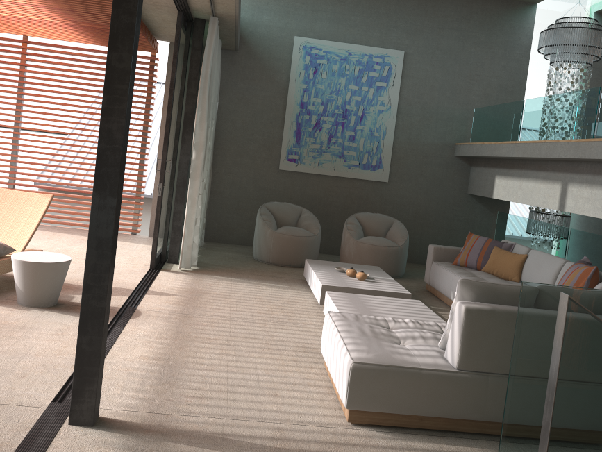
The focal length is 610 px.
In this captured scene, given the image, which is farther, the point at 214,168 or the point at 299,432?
the point at 214,168

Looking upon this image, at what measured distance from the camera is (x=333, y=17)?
9.24m

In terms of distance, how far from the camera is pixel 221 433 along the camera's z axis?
127 inches

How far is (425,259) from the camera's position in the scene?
9.85m

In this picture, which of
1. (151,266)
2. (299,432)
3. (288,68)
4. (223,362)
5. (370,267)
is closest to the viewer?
(299,432)

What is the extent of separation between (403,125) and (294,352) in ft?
18.8

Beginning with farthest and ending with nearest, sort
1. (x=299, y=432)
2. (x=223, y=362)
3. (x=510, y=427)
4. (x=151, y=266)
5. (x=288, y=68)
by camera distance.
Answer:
(x=288, y=68) → (x=151, y=266) → (x=223, y=362) → (x=299, y=432) → (x=510, y=427)

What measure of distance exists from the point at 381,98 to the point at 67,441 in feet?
24.7

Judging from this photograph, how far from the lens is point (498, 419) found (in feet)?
11.7

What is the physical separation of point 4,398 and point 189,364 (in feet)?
3.82

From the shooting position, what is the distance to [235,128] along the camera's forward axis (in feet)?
30.5

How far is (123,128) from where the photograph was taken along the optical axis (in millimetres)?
2941

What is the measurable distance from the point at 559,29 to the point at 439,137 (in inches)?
90.9

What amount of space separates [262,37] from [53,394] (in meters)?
6.89

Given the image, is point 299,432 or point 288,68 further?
point 288,68

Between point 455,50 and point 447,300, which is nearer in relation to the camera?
point 447,300

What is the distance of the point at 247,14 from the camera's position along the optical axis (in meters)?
9.10

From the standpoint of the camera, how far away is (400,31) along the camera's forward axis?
9369 mm

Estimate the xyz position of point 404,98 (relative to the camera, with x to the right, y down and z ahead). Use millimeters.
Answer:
(1615, -1984, 9506)

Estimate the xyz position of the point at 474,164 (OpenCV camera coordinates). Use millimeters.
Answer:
(2712, -970, 9617)

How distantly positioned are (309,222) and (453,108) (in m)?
3.08

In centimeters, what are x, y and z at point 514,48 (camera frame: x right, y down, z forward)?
(337, -279, 959)

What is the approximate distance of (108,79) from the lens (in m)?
2.90
